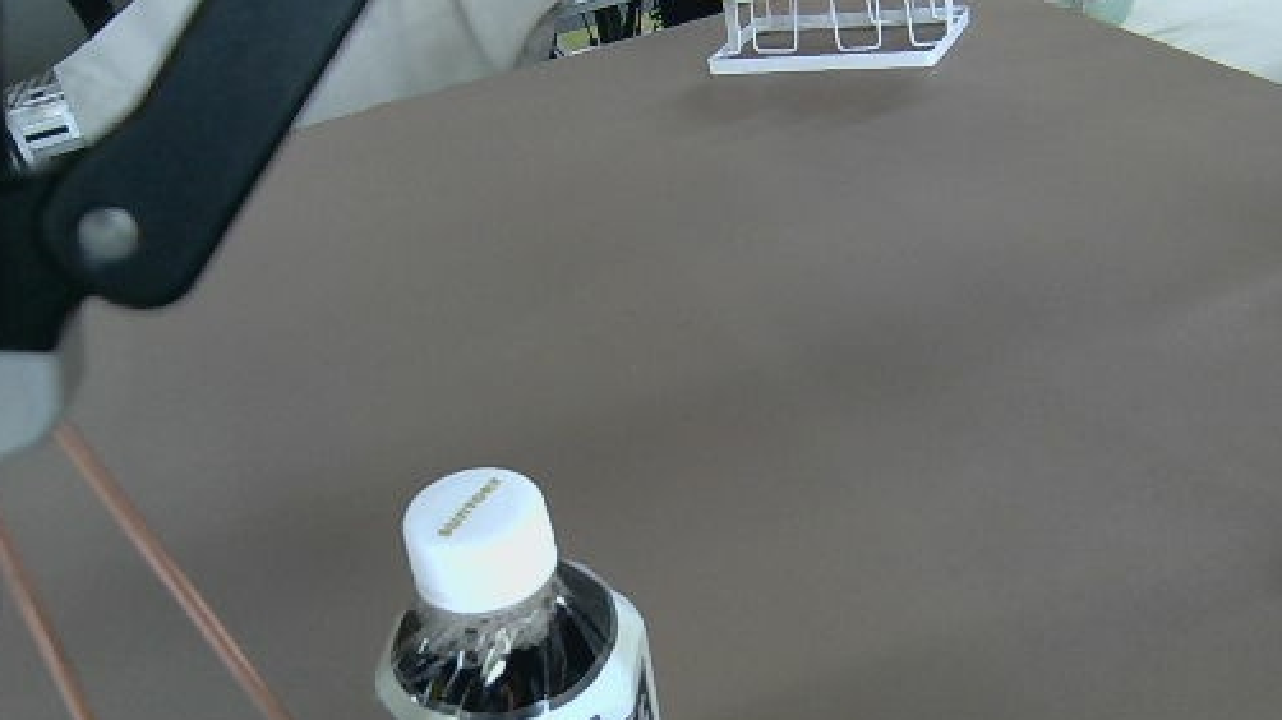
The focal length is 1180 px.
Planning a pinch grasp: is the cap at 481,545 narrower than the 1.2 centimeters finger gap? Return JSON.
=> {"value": false}
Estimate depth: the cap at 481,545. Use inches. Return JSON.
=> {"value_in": 9.4}
